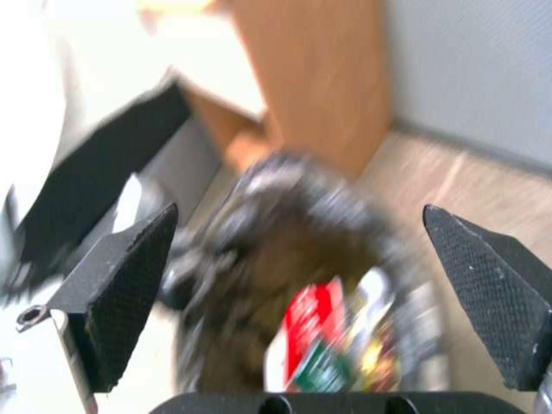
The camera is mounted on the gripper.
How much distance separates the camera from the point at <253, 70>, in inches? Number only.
17.7
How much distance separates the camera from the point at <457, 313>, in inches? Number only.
19.0
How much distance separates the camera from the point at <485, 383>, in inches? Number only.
16.6
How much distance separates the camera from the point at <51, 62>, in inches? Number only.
22.5
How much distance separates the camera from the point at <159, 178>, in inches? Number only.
34.0
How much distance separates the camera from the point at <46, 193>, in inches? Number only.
24.6
